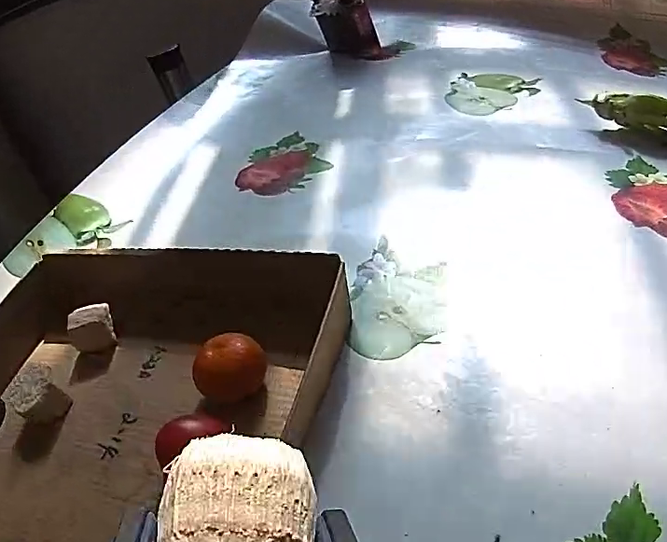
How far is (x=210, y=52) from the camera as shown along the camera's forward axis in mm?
1444

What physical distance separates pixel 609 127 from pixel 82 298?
1.293 ft

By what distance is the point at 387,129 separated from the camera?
437 mm

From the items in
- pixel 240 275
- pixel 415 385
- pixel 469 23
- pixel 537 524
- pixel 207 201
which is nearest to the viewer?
pixel 537 524

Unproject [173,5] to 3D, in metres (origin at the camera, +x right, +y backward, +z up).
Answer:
(-0.388, -1.375, 0.726)

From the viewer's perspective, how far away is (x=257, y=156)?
1.475ft

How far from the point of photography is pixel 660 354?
9.21 inches

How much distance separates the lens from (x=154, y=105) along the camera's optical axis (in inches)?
63.90

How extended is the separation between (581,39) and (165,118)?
423 mm

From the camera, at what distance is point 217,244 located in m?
0.365

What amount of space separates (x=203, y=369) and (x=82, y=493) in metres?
0.081

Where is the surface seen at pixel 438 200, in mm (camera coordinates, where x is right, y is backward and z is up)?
(66, -352, 45)

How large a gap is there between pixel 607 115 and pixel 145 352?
357 millimetres

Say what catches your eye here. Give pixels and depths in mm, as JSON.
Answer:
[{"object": "table", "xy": [519, 328], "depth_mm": 262}]

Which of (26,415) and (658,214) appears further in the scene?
(658,214)

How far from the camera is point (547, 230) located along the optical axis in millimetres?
312

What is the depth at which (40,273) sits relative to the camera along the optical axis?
0.331 metres

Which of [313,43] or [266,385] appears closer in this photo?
[266,385]
